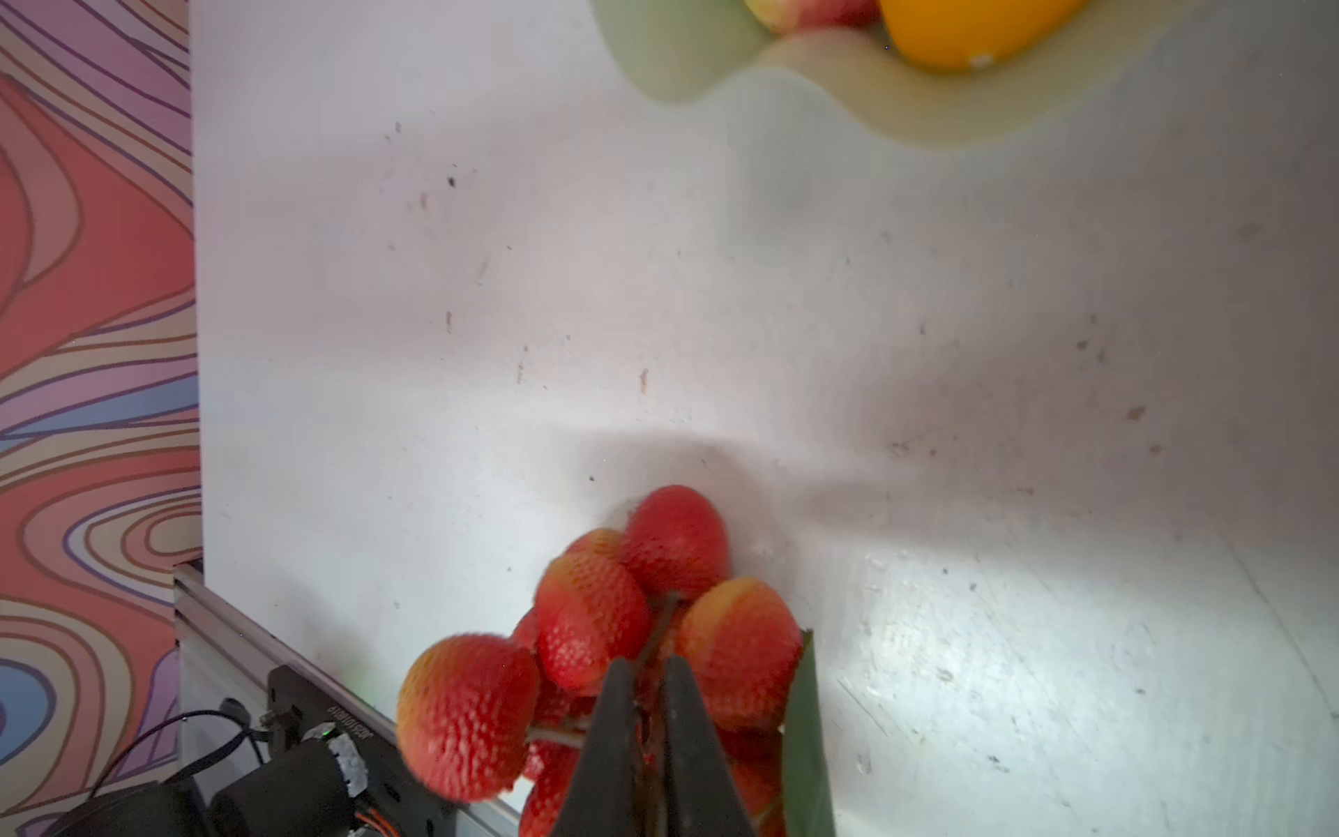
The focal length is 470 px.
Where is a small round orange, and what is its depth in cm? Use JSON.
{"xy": [955, 36], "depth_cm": 12.8}
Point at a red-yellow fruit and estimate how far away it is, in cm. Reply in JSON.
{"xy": [471, 681], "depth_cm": 12.3}
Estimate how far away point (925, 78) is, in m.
0.142
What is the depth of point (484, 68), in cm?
23.0
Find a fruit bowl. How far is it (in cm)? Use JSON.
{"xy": [681, 44], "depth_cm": 18.0}
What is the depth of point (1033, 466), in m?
0.136
